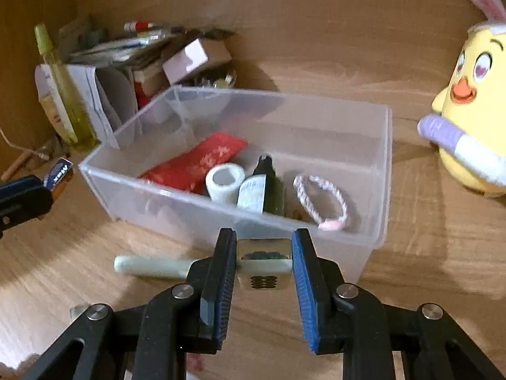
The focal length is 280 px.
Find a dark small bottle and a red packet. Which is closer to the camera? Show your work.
Dark small bottle: pixel (262, 192), depth: about 22.4 cm
Red packet: pixel (186, 171), depth: about 28.9 cm
Comparison: 22.4 < 28.9
Closer: dark small bottle
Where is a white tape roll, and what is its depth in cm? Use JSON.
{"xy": [224, 179], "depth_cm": 27.4}
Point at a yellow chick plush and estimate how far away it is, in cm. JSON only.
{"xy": [492, 121], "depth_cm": 17.6}
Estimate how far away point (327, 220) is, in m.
0.239
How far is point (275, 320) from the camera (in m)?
0.183
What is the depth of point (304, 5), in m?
0.318
